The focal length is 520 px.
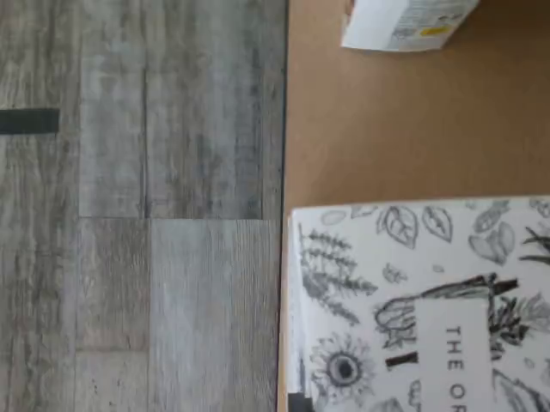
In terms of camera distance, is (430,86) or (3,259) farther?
(3,259)

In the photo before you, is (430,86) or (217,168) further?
(217,168)

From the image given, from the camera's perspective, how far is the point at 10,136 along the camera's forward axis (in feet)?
1.268

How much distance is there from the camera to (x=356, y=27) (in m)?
0.273

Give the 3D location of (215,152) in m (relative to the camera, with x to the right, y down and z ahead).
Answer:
(-0.050, -0.047, 0.383)

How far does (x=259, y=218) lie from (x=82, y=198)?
131 mm

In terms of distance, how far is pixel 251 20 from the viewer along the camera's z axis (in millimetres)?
386

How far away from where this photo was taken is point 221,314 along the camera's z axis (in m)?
0.380

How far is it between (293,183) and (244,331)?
0.131 meters

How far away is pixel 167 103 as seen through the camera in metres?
0.385

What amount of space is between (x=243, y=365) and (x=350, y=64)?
0.221m

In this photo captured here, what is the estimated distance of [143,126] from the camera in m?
0.384

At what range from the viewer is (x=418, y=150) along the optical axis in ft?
1.001

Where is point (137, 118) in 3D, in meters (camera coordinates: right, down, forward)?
(-0.107, -0.071, 0.385)

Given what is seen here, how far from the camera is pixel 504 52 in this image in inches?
11.99

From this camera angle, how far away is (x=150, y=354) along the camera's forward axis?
379mm

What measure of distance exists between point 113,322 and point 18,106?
6.90 inches

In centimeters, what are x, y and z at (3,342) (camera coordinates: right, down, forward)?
(-20.4, 9.3, 38.2)

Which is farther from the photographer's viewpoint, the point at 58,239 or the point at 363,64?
the point at 58,239

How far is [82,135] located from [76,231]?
71 mm

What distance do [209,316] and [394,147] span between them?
0.181m
